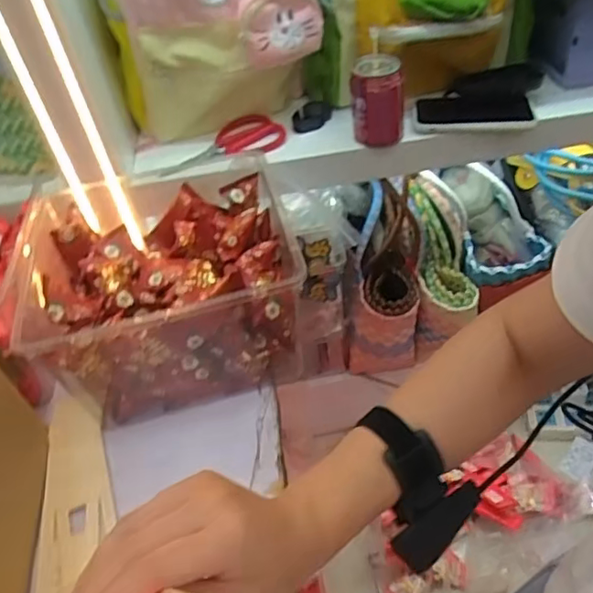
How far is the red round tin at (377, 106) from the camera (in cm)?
69.8
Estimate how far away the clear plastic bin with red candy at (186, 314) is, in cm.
62.7
